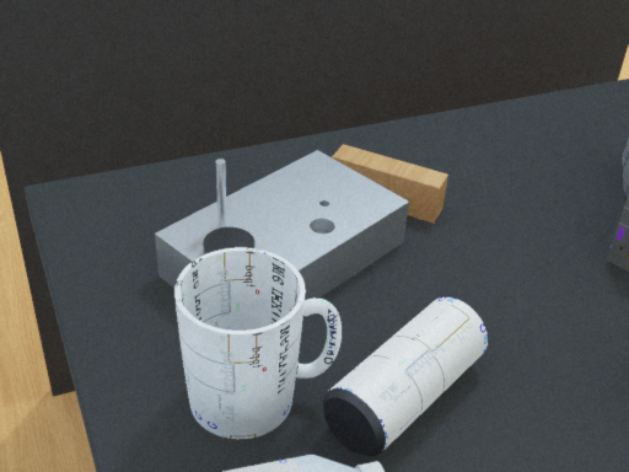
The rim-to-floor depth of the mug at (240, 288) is 10.3 centimeters.
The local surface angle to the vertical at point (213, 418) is 4°.
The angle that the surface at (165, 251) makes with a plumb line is 0°.
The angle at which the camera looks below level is 38°.
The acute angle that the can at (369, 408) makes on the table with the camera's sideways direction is 49°.
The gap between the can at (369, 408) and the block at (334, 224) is 8.7 centimeters.
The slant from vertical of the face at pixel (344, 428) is 0°.
